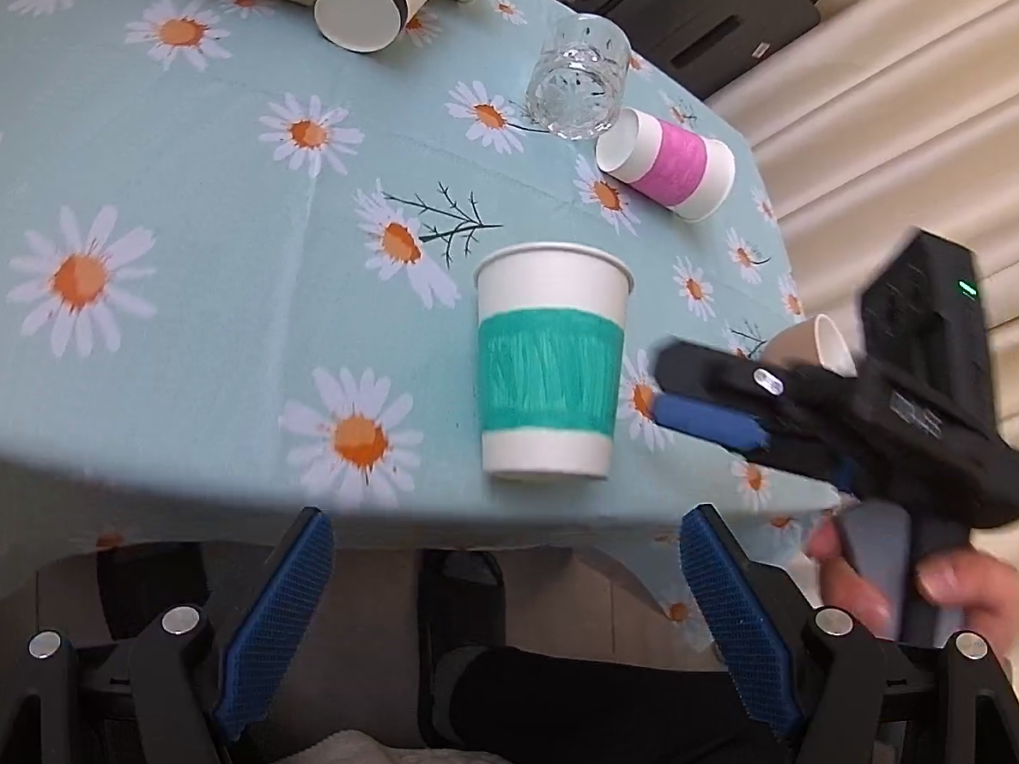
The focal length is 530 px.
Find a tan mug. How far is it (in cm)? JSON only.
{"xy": [809, 342], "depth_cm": 37.6}
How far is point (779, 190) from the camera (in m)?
1.096
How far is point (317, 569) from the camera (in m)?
0.102
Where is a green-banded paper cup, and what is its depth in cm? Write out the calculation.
Position in the image: (550, 360)
Opposite edges: (552, 478), (555, 243)
Size in the image = √((555 - 552)² + (478 - 243)²) = 235 px
Actual size ≈ 9.4 cm
Depth = focal length · actual size / size in the image = 530 · 9.4 / 235 = 21.2 cm
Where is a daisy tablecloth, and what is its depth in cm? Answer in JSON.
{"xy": [165, 248], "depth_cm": 17.8}
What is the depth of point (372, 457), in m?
0.208
